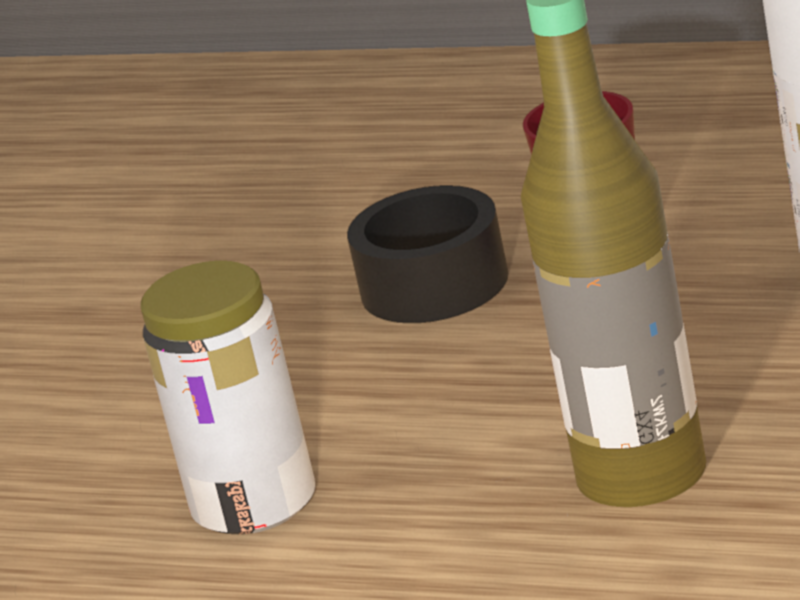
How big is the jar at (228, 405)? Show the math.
Real size: about 16.0 cm
Edge pixels: (193, 264), (259, 531)
Size in pixels = sqrt((259 - 193)^2 + (531 - 264)^2) = 275 px
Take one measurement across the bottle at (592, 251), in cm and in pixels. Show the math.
Real size: about 7.5 cm
Edge pixels: (533, 262), (668, 238)
Size in pixels = sqrt((668 - 533)^2 + (262 - 238)^2) = 137 px
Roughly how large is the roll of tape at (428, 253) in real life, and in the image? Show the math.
Real size: about 9.7 cm
Edge pixels: (354, 269), (501, 239)
Size in pixels = sqrt((501 - 354)^2 + (269 - 239)^2) = 150 px
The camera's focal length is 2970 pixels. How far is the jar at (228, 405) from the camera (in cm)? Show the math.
Distance = focal length * real size / size in pixels = 2970 * 16.0 / 275 = 172.8 cm
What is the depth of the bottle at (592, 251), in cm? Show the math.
Distance = focal length * real size / size in pixels = 2970 * 7.5 / 137 = 162.6 cm
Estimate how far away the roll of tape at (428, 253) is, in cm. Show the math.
Distance = focal length * real size / size in pixels = 2970 * 9.7 / 150 = 192.1 cm
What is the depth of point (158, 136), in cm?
224.2
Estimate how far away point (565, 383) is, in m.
1.657
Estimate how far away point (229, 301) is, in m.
1.668
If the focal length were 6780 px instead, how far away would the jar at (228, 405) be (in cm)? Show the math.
Distance = focal length * real size / size in pixels = 6780 * 16.0 / 275 = 394.5 cm
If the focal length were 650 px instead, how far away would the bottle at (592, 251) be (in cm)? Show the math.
Distance = focal length * real size / size in pixels = 650 * 7.5 / 137 = 35.6 cm
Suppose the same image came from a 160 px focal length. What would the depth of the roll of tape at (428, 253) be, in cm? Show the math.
Distance = focal length * real size / size in pixels = 160 * 9.7 / 150 = 10.3 cm
